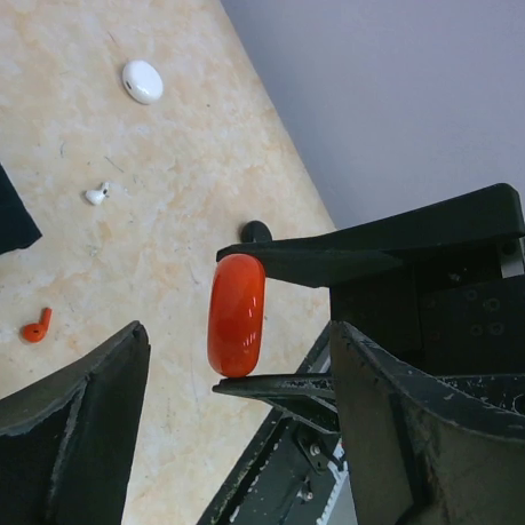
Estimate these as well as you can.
how far to the red charging case at (x=236, y=313) from the fingertips
1.0 centimeters.
